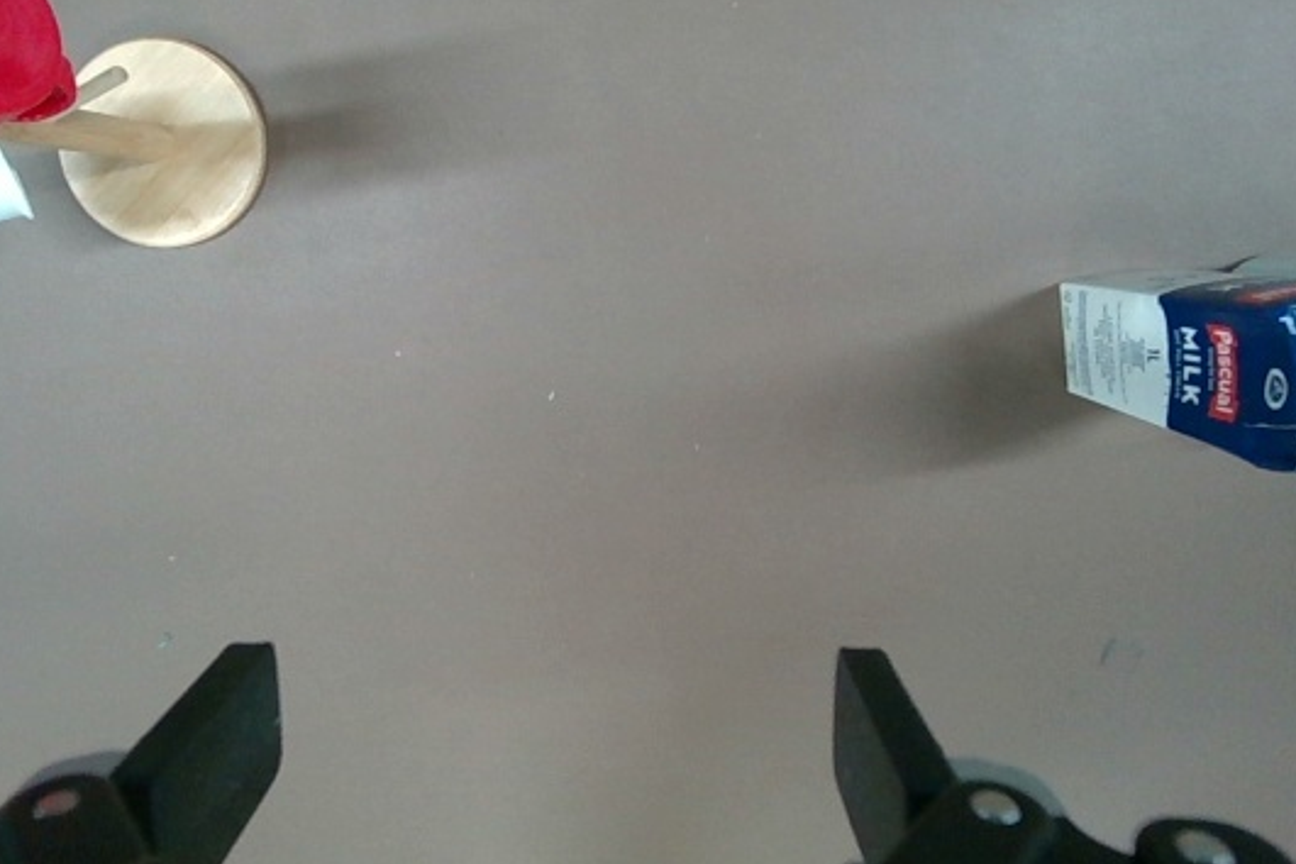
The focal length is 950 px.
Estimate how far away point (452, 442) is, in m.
0.61
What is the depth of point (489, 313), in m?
0.60
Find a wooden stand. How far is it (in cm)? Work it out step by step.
Pixel: (164, 154)
Edge pixels: (86, 209), (209, 55)
Apparent size = √((209 − 86)² + (209 − 55)²) = 197 px
True size ≈ 12.3 cm
Depth = focal length × true size ÷ apparent size = 950 × 12.3 ÷ 197 = 59.3 cm
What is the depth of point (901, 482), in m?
0.61
